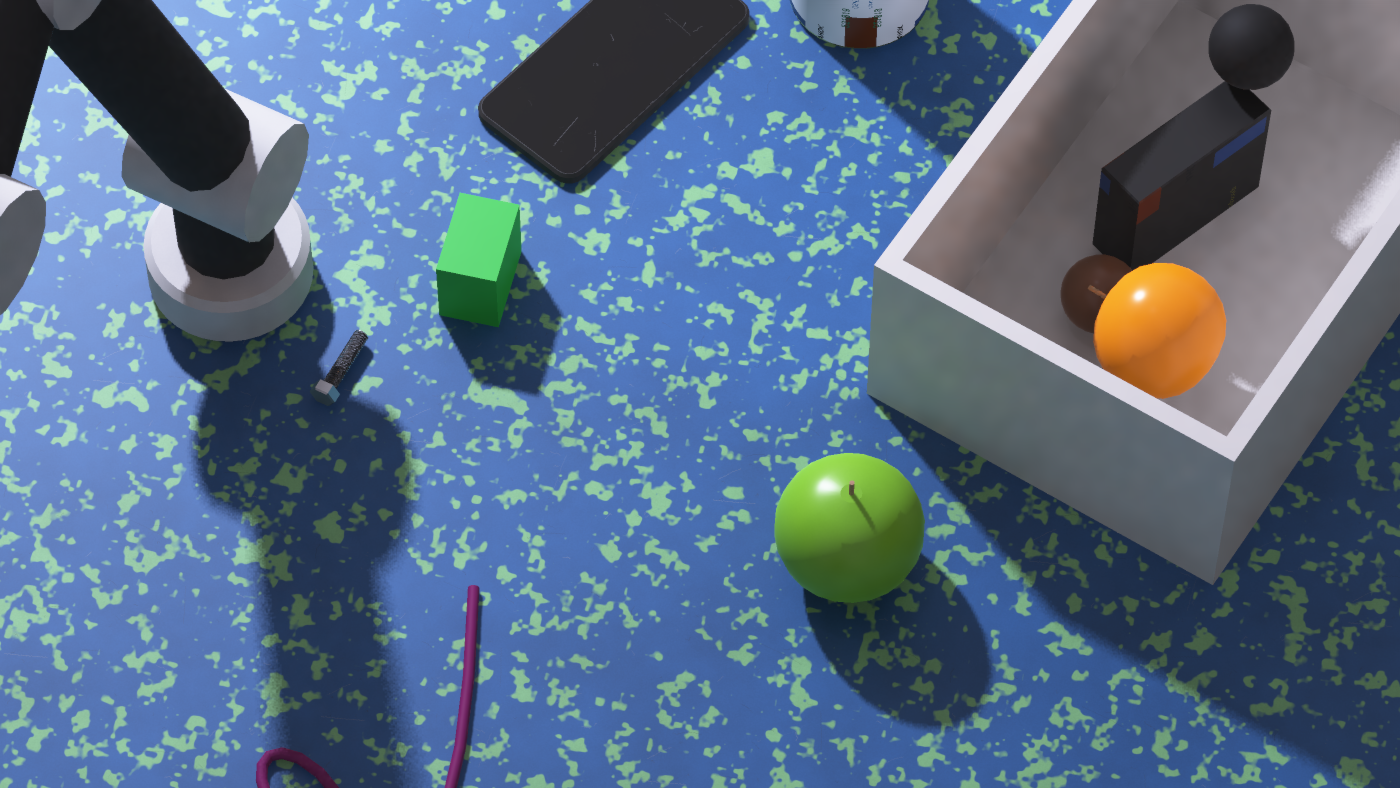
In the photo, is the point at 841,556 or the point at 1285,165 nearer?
the point at 841,556

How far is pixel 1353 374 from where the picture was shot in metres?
2.716

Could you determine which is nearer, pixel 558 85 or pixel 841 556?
pixel 841 556

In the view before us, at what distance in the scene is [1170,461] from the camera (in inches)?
102.20

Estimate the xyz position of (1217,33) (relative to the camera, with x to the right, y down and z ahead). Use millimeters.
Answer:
(257, -179, 2704)

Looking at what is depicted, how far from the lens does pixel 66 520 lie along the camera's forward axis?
105.54 inches

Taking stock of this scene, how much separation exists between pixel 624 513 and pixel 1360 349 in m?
0.374

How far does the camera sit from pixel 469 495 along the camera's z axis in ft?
8.821

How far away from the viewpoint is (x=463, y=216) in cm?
272.1

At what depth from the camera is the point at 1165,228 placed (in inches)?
107.66

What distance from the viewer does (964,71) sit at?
282.0 cm

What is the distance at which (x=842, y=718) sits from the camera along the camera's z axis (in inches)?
103.38

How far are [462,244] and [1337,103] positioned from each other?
46.3 cm

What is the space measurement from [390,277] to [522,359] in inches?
3.27

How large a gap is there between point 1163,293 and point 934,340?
115mm

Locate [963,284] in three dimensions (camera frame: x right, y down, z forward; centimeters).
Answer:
(13.3, -5.5, 274.1)
